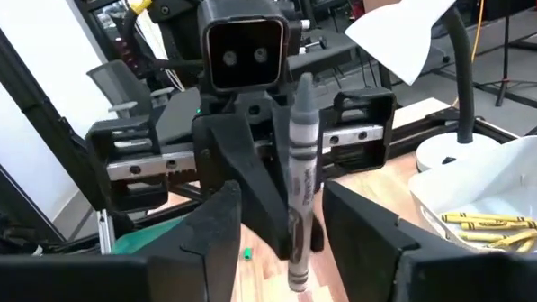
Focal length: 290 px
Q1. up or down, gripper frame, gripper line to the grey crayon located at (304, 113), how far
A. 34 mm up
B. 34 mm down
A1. A. 34 mm up

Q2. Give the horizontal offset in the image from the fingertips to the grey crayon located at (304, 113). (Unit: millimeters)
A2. 3 mm right.

